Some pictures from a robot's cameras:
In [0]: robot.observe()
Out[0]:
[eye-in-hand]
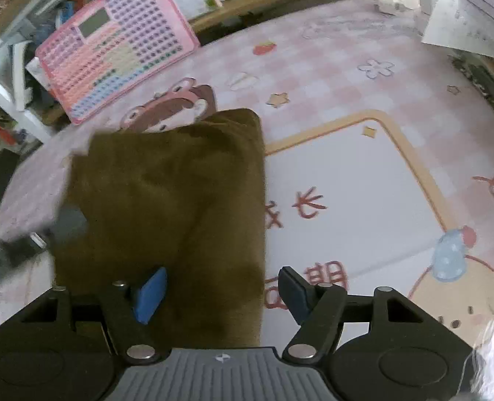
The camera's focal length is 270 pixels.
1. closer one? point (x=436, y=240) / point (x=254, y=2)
Point (x=436, y=240)
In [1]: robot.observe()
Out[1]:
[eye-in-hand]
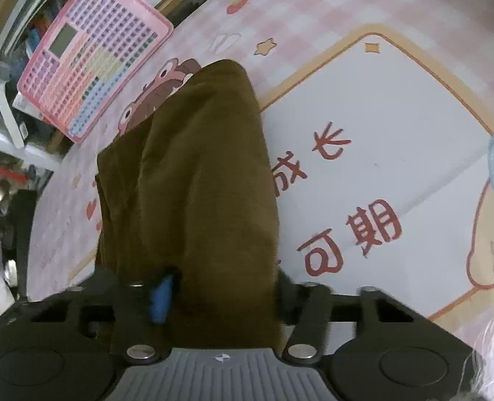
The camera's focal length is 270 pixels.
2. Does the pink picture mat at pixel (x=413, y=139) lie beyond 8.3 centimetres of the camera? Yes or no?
Yes
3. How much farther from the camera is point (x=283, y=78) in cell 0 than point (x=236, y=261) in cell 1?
19.6 centimetres
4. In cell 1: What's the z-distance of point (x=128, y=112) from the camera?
38.4 centimetres
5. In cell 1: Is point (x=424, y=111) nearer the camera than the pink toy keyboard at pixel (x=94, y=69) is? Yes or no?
Yes
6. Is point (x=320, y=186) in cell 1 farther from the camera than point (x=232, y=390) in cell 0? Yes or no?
Yes
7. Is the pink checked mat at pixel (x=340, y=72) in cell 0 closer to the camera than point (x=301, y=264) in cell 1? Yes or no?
No
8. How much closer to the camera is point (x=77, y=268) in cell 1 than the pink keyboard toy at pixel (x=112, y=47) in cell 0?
8.6 centimetres
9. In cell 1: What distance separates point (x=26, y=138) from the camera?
47.6 centimetres
